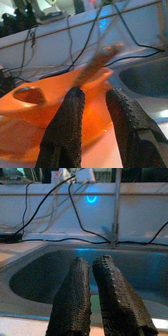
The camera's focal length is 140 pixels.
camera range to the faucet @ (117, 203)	51.0 cm.
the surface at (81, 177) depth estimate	52.4 cm.
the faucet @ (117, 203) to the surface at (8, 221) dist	47.4 cm.
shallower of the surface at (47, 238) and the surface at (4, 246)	The surface at (4, 246).
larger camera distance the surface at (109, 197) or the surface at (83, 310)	The surface at (109, 197).
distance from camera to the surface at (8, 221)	62.6 cm.
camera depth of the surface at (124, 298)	6.3 cm.
